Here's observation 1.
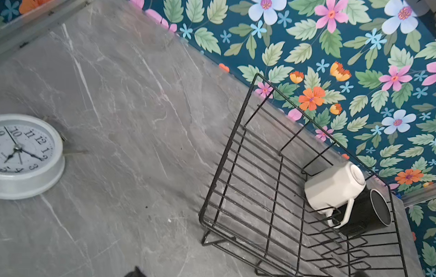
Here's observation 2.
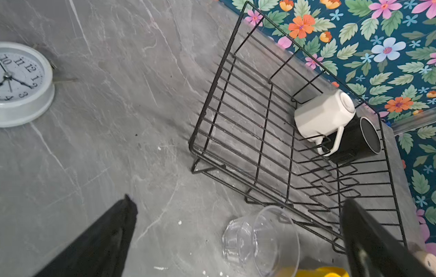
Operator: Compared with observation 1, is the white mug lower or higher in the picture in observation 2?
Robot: higher
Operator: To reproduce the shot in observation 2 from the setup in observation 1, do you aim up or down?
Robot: down
